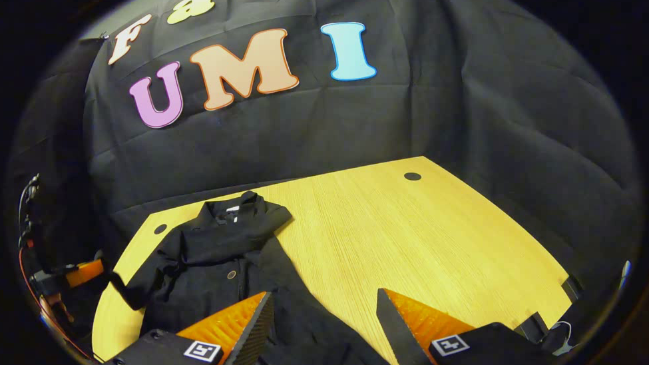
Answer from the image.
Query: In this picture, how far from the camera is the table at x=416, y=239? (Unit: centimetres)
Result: 40.3 centimetres.
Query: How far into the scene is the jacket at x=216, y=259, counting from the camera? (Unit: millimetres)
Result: 397 millimetres.
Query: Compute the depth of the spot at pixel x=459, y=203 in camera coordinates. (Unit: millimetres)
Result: 502 millimetres.
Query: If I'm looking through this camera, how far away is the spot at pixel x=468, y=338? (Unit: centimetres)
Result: 5.6 centimetres.
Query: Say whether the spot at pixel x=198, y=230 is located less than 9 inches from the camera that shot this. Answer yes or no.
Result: No.
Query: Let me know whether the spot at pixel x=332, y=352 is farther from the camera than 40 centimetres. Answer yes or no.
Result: No.
